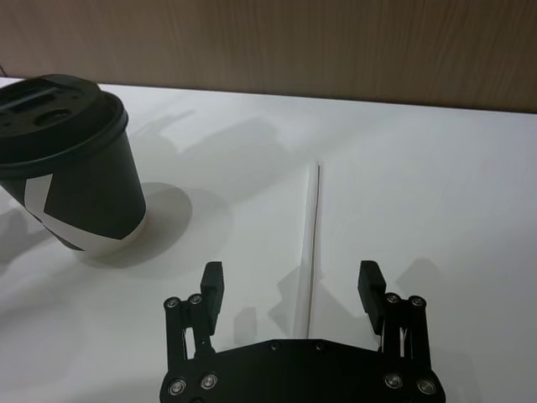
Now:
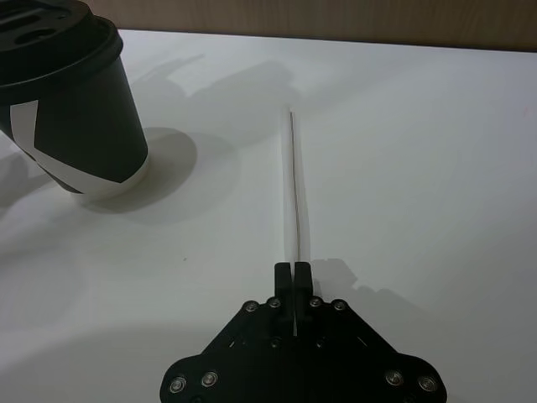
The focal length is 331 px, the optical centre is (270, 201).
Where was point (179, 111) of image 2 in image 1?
[174, 166]
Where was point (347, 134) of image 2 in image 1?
[330, 188]
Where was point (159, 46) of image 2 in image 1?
[152, 102]
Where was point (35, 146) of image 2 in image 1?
[44, 211]
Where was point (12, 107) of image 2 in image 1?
[28, 180]
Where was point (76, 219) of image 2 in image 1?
[77, 275]
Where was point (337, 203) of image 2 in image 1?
[324, 255]
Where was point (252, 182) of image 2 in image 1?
[245, 235]
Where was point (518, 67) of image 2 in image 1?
[476, 124]
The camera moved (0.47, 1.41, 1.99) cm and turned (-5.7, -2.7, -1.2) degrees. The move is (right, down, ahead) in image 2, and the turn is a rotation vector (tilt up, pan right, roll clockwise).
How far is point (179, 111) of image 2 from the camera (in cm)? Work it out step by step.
In image 1: (174, 166)
Lens distortion: small
Corrected for the turn = (174, 166) rotated by (5.7, 2.7, 1.2) degrees = (190, 131)
Disparity in y = 131 - 111 = 20 px
Pixels from centre = 131 - 201 = -70 px
Depth = (focal length * move down - pixels from centre * move ahead) / disparity = (331 * 1.41 - (-70) * 1.99) / 20 = (466.71 - (-139.3)) / 20 = 606.01 / 20 = 30.3 cm
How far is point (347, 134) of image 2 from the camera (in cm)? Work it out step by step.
In image 1: (330, 188)
Lens distortion: small
Corrected for the turn = (330, 188) rotated by (5.7, 2.7, 1.2) degrees = (347, 156)
Disparity in y = 156 - 134 = 22 px
Pixels from centre = 156 - 201 = -45 px
Depth = (focal length * move down - pixels from centre * move ahead) / disparity = (331 * 1.41 - (-45) * 1.99) / 22 = (466.71 - (-89.55)) / 22 = 556.26 / 22 = 25.3 cm
